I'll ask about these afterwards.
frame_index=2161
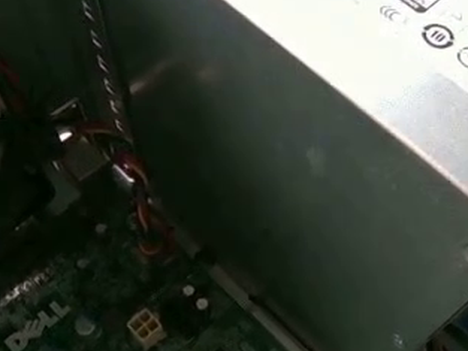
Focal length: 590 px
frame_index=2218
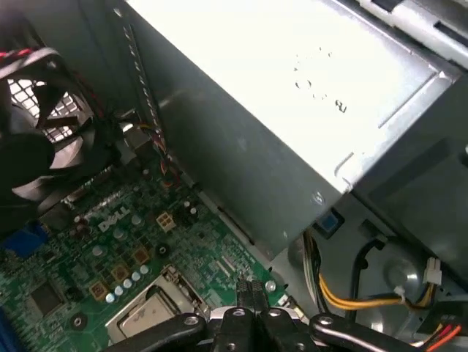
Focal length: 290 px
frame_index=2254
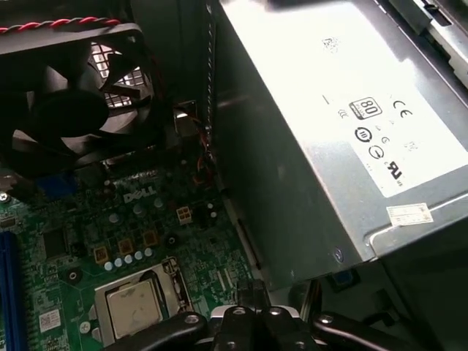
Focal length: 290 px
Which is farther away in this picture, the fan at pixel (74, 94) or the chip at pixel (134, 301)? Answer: Measured from the camera, the farther of the fan at pixel (74, 94) and the chip at pixel (134, 301) is the chip.
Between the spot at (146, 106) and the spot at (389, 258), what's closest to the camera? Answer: From the camera's viewpoint, the closer of the spot at (146, 106) and the spot at (389, 258) is the spot at (146, 106).
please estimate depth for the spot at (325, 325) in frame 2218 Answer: The camera is separated from the spot at (325, 325) in frame 2218 by 9.8 cm.
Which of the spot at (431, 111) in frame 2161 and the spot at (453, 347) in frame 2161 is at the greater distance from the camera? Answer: Between the spot at (453, 347) in frame 2161 and the spot at (431, 111) in frame 2161, the one that lies farther from the camera is the spot at (453, 347) in frame 2161.
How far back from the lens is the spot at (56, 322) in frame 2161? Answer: Measured from the camera, the spot at (56, 322) in frame 2161 is 23.4 cm away.
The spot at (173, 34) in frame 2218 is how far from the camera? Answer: Along the camera's viewing axis, the spot at (173, 34) in frame 2218 is 12.6 cm out.
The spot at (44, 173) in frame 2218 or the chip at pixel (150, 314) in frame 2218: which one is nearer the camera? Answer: The spot at (44, 173) in frame 2218 and the chip at pixel (150, 314) in frame 2218 differ in depth, and the closer of them is the spot at (44, 173) in frame 2218.
